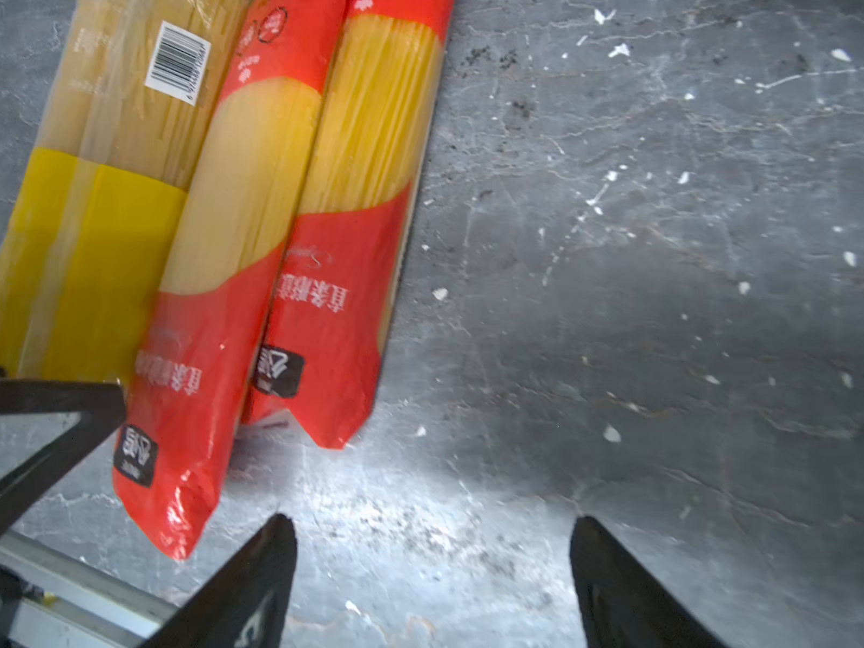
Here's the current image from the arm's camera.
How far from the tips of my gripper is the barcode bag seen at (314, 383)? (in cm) 10
